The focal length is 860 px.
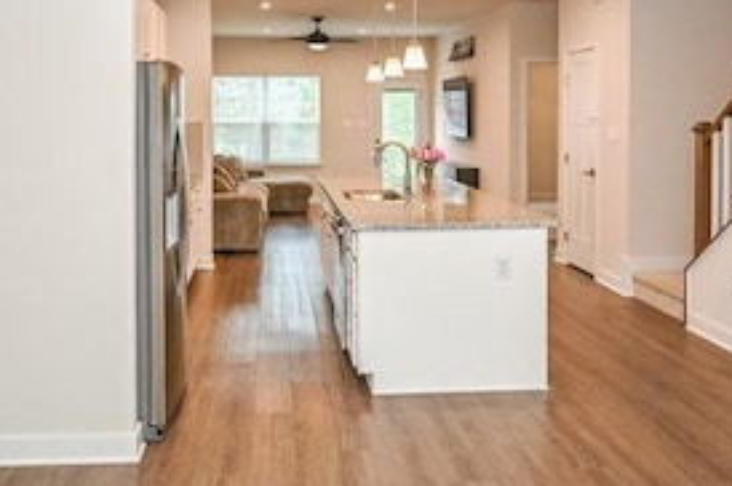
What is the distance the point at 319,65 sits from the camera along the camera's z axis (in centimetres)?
1373

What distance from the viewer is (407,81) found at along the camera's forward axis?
14.0 m

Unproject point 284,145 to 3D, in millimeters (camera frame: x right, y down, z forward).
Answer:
(-1329, -1616, 13912)

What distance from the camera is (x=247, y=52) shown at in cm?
1361

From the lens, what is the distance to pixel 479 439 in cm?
400

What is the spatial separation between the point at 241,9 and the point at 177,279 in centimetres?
660

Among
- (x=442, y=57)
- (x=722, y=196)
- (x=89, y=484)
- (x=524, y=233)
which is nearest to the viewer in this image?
(x=89, y=484)

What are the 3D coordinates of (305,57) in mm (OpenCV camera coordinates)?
(-976, -3028, 13700)

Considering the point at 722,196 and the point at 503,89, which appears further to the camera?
the point at 503,89

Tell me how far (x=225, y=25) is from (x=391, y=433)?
9005mm

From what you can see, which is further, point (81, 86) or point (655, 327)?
point (655, 327)

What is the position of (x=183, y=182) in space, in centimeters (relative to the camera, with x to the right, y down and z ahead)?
(-93, -32, 437)

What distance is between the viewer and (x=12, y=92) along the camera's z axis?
3.54 m

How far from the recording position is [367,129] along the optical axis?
45.7ft

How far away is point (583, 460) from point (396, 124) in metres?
10.7

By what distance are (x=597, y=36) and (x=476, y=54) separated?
152 inches

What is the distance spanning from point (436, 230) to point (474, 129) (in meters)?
6.99

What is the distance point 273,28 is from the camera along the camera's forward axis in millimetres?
12289

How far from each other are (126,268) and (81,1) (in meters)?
1.14

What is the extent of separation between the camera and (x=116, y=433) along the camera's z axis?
148 inches

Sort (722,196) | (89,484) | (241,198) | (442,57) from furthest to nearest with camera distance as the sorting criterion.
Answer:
(442,57), (241,198), (722,196), (89,484)

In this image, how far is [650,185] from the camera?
6.81m

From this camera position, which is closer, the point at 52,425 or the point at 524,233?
the point at 52,425
